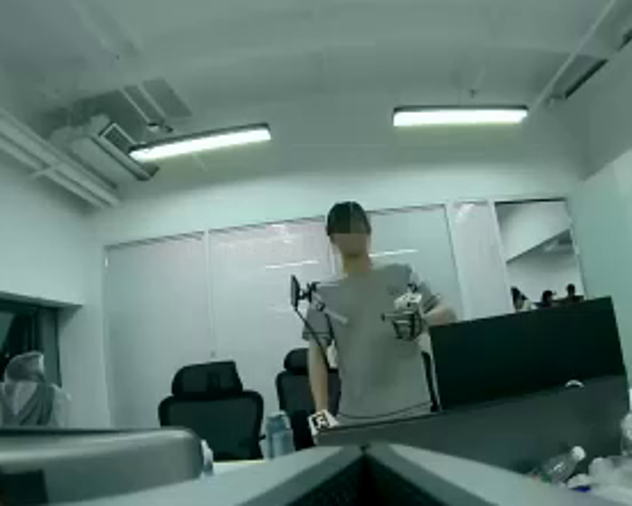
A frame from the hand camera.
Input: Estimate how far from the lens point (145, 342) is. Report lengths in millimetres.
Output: about 3206 mm
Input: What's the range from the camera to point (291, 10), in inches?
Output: about 97.6 in
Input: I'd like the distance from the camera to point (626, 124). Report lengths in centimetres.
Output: about 237.0 cm
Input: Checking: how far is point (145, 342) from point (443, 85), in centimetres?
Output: about 395.7 cm
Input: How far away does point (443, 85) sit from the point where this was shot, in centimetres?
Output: about 331.3 cm
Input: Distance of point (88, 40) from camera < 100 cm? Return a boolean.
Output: false
